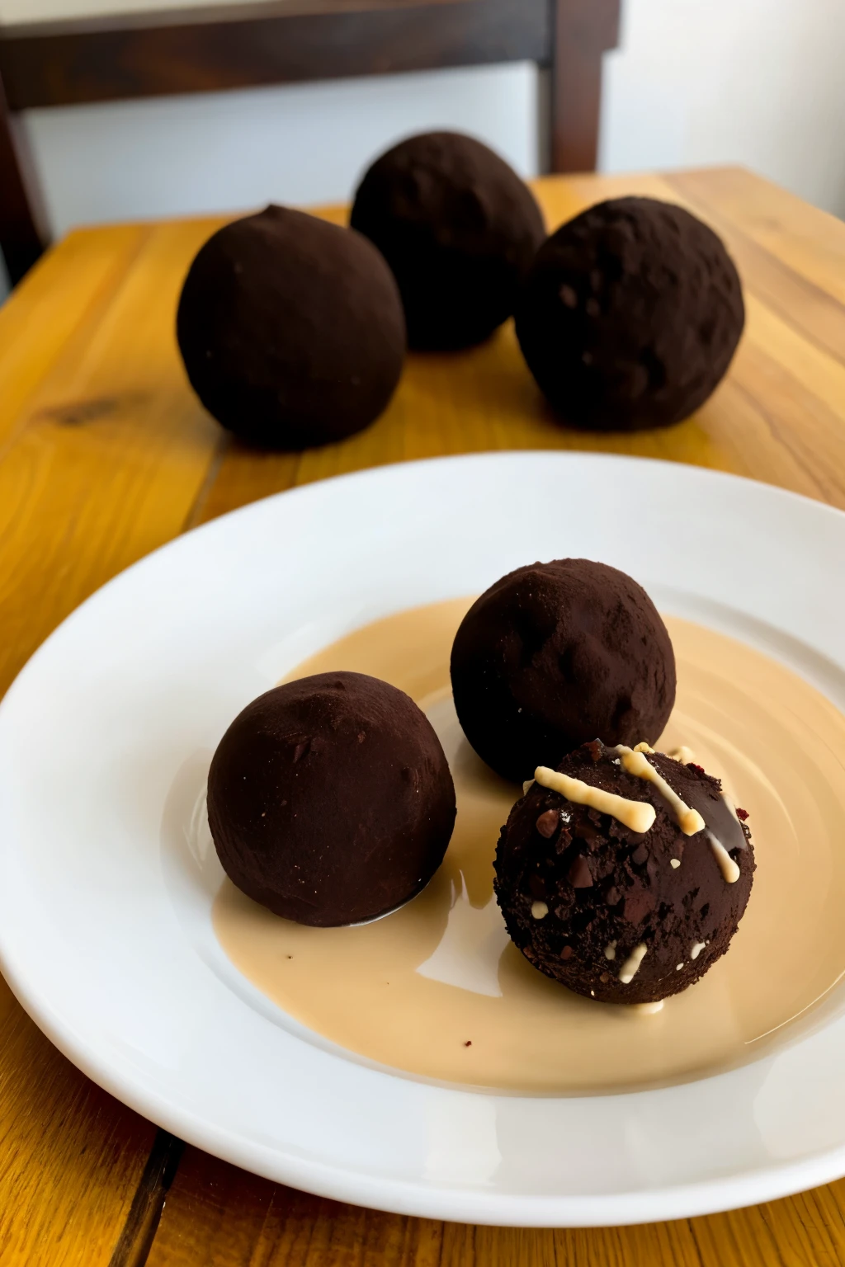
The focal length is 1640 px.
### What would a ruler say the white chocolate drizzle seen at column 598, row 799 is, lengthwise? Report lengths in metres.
0.020m.

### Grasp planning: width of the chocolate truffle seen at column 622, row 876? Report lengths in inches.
1.6in.

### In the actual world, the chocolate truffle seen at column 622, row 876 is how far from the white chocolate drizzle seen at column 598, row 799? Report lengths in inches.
0.5in.

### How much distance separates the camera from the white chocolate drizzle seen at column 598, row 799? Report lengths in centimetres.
25.6cm.

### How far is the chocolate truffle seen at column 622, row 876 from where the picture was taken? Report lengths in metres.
0.253m.

